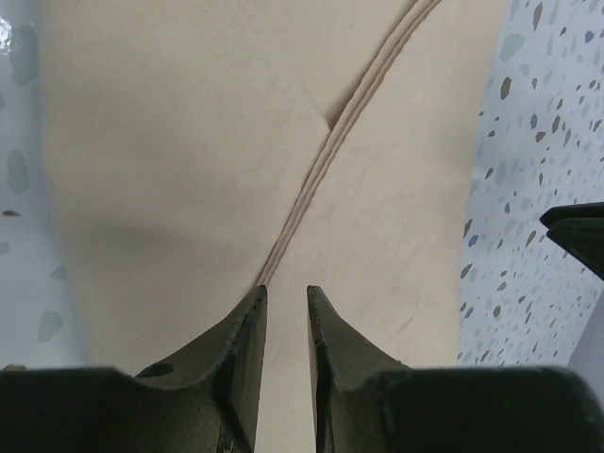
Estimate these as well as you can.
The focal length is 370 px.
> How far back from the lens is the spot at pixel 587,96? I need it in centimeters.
Depth: 41.6 centimeters.
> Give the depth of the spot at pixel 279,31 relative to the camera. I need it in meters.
0.193 meters.
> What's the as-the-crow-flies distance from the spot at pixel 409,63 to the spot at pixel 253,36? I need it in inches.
I get 4.5 inches.
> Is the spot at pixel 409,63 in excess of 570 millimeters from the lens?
Nope
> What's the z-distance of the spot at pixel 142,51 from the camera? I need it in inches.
6.4 inches from the camera.
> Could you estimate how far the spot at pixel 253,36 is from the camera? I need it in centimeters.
About 18.7 centimeters.
